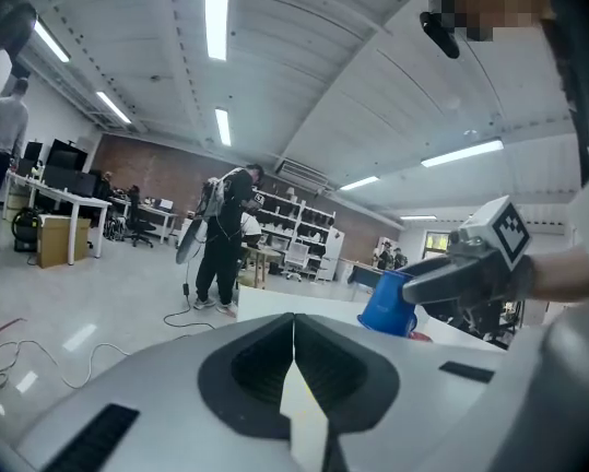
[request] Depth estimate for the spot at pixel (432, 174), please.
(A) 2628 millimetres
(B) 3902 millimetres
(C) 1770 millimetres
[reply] A
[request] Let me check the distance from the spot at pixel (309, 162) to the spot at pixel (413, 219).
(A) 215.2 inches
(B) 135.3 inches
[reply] B
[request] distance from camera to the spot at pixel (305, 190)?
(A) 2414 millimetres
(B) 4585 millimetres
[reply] B
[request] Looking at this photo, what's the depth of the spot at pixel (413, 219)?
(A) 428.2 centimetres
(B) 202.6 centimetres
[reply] A
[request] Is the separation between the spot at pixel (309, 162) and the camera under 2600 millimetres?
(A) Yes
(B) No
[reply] B
